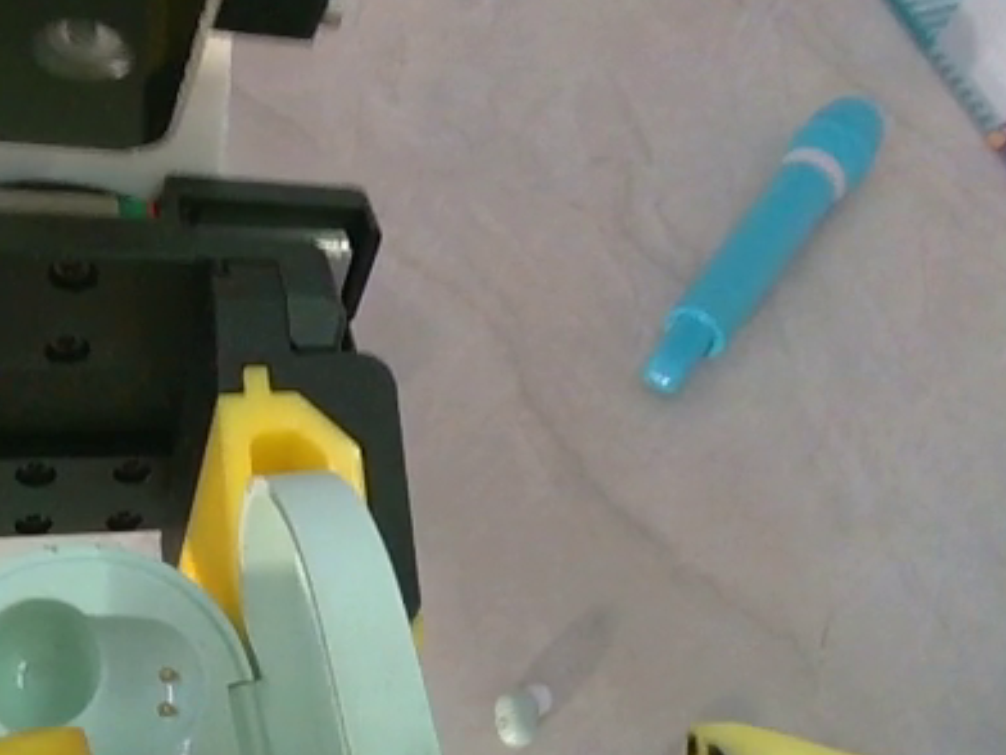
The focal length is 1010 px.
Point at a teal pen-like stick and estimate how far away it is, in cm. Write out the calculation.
Pixel: (763, 250)
Edge pixels: (736, 225), (788, 266)
Apparent size = sqrt((788 - 736)**2 + (266 - 225)**2) = 66 px
Actual size ~ 3.4 cm
Distance from the camera = focal length * actual size / apparent size = 1010 * 3.4 / 66 = 52.0 cm
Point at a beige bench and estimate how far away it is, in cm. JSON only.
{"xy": [640, 91], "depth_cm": 62.1}
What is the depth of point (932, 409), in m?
0.509
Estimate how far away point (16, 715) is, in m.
0.109
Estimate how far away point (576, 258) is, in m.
0.540
